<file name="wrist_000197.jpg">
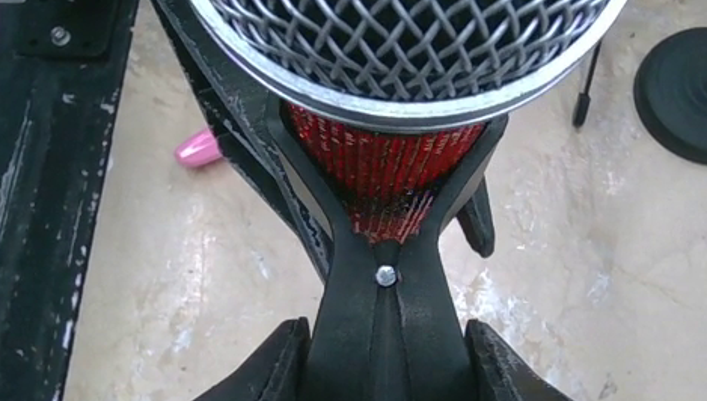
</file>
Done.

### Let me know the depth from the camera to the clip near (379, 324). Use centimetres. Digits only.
12.5

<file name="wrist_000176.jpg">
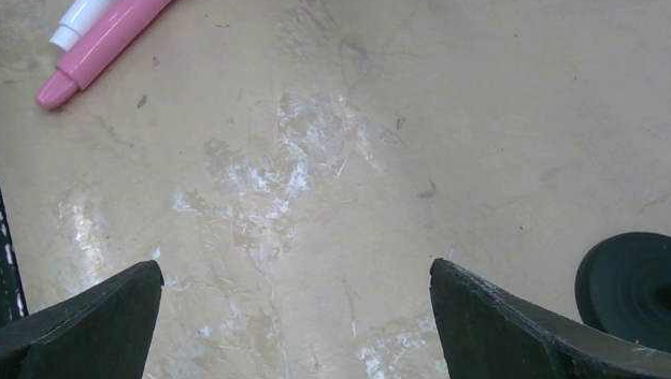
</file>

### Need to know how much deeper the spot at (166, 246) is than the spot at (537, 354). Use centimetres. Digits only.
28.5

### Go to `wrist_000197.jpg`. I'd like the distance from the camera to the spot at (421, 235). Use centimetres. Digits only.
14.2

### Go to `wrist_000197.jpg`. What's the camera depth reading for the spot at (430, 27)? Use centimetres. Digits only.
8.6

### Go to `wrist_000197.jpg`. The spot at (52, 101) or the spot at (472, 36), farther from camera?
spot at (52, 101)

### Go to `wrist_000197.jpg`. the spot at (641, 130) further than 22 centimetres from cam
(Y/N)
Y

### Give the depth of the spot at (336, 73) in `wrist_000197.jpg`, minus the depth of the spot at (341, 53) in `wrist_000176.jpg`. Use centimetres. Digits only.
-36.2

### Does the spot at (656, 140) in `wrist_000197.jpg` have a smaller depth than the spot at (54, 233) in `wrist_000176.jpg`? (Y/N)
N

